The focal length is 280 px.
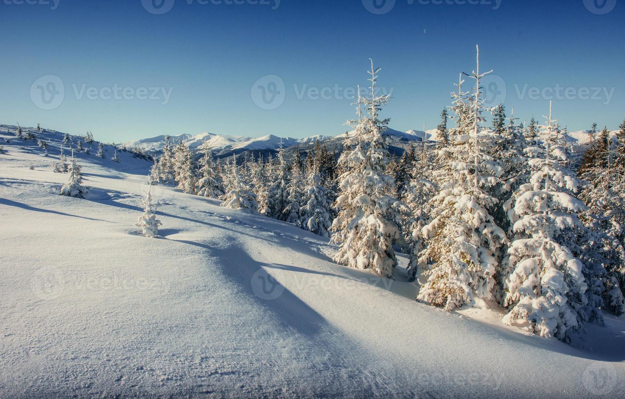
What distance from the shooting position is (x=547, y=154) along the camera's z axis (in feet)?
39.1

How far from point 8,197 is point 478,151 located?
28417 millimetres

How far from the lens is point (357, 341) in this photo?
9.47m

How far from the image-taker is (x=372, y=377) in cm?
746

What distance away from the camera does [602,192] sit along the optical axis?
21601 mm

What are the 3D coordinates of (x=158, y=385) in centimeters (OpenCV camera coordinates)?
(-309, 372, 565)

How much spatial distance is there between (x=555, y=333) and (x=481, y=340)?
4431 mm

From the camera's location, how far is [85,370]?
18.2 ft

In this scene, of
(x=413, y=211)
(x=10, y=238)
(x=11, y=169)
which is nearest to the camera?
(x=10, y=238)

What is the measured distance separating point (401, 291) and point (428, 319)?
15.9 ft

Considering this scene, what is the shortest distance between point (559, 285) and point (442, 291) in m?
4.42

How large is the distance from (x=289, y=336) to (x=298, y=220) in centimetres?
2955

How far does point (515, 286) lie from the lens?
39.1 ft

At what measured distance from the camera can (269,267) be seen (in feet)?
49.3

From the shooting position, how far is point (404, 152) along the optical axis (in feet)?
190

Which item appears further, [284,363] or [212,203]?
[212,203]

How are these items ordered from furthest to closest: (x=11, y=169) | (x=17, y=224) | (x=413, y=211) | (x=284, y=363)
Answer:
1. (x=11, y=169)
2. (x=413, y=211)
3. (x=17, y=224)
4. (x=284, y=363)

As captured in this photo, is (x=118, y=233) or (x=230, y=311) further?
(x=118, y=233)

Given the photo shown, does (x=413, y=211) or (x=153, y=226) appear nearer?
(x=153, y=226)

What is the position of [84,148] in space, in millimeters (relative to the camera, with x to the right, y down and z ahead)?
(-63688, -14155, 79200)

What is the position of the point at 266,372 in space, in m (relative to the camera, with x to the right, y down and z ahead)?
(-1.08, 4.09, 6.71)

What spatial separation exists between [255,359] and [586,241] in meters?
20.3

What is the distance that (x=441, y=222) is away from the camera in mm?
15001
